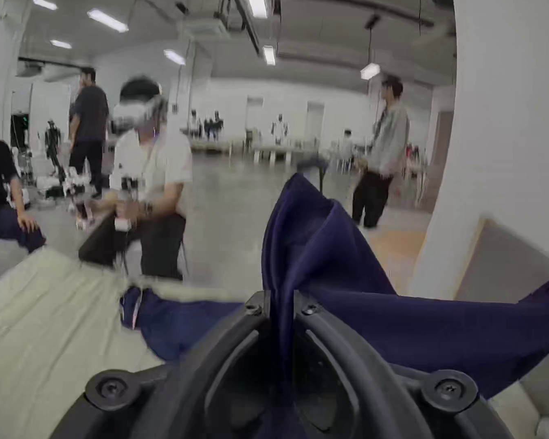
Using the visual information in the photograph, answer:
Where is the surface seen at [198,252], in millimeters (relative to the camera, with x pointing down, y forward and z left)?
(295, 1947, 660)

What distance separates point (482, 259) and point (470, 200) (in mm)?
344

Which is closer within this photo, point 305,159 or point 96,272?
point 96,272

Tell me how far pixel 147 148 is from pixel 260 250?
137.8 cm

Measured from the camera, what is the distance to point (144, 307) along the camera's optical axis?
0.63 meters

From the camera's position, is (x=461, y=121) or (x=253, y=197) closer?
(x=461, y=121)

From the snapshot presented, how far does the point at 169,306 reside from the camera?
2.170ft

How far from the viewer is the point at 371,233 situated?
253.7 centimetres

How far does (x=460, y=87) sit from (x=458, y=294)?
1039mm

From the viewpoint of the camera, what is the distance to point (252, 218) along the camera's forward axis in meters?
2.76

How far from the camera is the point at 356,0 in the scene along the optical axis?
266.5 centimetres

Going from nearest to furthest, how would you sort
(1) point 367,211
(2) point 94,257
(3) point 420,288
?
(2) point 94,257
(3) point 420,288
(1) point 367,211

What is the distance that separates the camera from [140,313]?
0.61 m

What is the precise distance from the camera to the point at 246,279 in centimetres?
168.9

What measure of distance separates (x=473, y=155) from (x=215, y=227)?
2.29m

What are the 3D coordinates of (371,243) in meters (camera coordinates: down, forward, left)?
(0.262, 2.285, -1.007)

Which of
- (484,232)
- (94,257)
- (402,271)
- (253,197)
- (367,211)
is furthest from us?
(253,197)

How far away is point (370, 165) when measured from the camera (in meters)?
2.16

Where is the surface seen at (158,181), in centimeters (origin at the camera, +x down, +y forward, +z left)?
(-16.2, 95.1, 52.4)

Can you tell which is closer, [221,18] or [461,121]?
[461,121]

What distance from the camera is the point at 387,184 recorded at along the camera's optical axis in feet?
7.25

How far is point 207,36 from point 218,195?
408.3 cm

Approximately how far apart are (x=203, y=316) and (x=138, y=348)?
0.714ft
